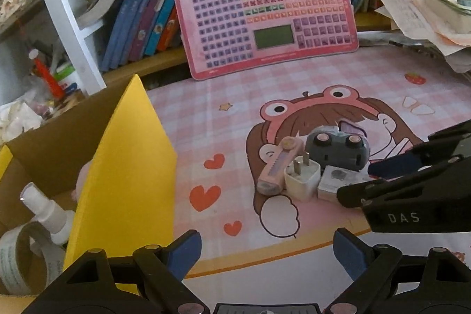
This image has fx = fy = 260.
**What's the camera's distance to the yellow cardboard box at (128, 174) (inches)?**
6.9

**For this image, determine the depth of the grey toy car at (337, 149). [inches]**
9.0

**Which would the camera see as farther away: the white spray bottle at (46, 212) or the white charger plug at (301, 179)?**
white charger plug

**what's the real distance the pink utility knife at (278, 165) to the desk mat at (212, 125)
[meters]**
0.132

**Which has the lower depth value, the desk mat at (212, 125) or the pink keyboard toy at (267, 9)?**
desk mat

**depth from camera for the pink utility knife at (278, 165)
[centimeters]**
25.2

